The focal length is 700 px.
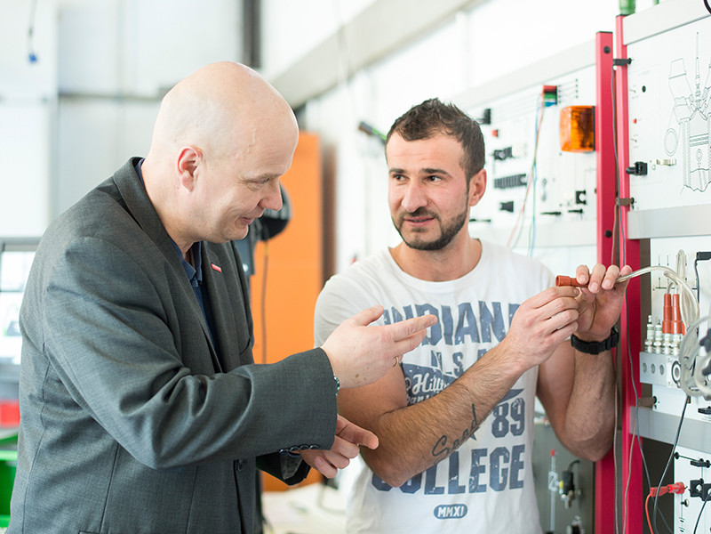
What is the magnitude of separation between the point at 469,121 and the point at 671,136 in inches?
19.0

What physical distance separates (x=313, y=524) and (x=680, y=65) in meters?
3.06

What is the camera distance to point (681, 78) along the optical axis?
4.86ft

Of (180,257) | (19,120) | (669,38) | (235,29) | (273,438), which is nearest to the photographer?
(273,438)

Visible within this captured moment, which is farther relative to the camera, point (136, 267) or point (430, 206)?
point (430, 206)

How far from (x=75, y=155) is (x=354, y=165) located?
2348 mm

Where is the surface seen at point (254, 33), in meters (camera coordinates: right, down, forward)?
(-0.85, -1.97, 5.89)

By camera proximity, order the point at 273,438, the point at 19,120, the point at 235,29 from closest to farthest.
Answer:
the point at 273,438 → the point at 19,120 → the point at 235,29

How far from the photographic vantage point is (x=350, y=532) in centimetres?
163

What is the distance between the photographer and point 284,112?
3.78 ft

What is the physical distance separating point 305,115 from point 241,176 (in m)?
4.23

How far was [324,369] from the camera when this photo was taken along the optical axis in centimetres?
107

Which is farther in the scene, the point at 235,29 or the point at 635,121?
the point at 235,29

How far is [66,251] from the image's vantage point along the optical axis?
1026 mm

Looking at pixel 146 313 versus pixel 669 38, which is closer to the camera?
pixel 146 313

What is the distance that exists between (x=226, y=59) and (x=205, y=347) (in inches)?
200

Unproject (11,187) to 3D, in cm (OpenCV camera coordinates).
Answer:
(-225, -52, 456)

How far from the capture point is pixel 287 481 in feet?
4.67

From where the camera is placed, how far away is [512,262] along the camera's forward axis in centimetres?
177

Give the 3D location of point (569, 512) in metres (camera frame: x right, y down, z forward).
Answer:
(0.59, 0.68, 1.94)

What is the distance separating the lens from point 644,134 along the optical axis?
159cm

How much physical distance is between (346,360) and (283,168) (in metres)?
0.34

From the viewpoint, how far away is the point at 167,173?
1157 mm
